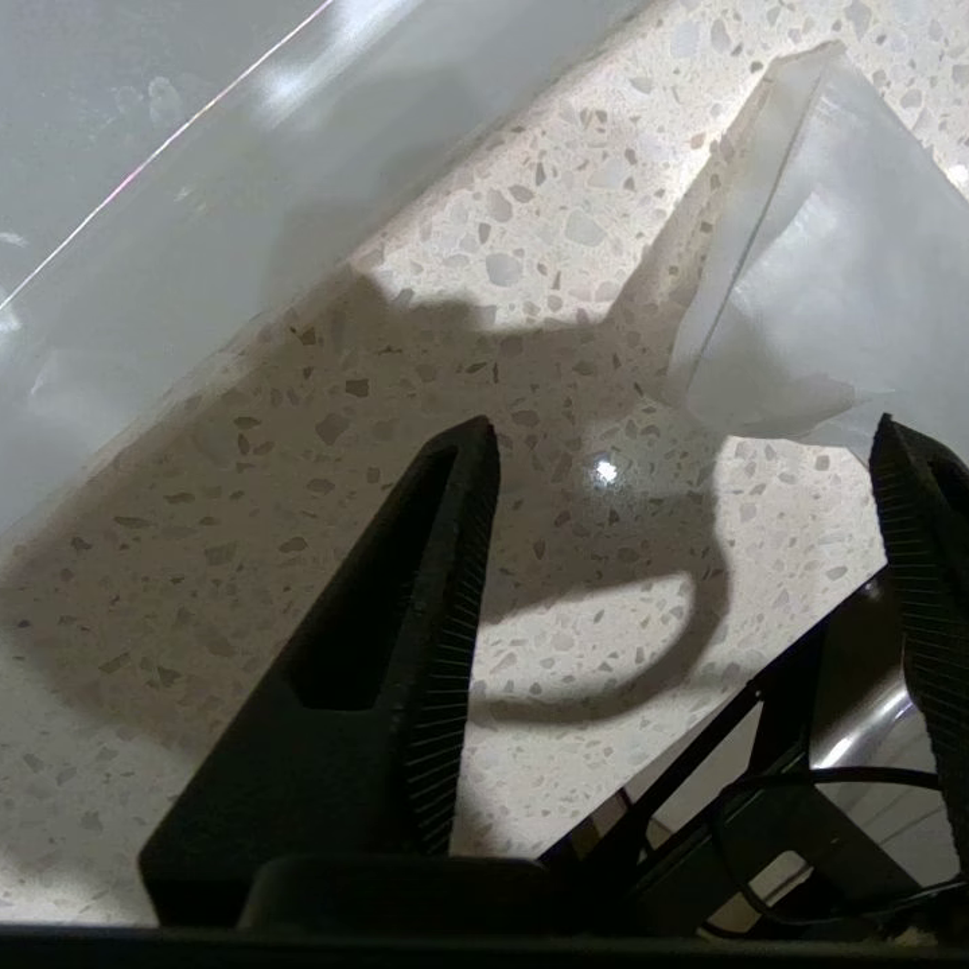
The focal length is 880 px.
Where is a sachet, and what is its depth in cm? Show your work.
Pixel: (870, 310)
Opposite edges: (696, 422), (964, 198)
Apparent size = √((964 - 696)² + (422 - 198)²) = 349 px
True size ≈ 6.5 cm
Distance = focal length × true size / apparent size = 880 × 6.5 / 349 = 16.4 cm
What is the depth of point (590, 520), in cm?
16.7
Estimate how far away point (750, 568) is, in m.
0.19
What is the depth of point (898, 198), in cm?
15.6
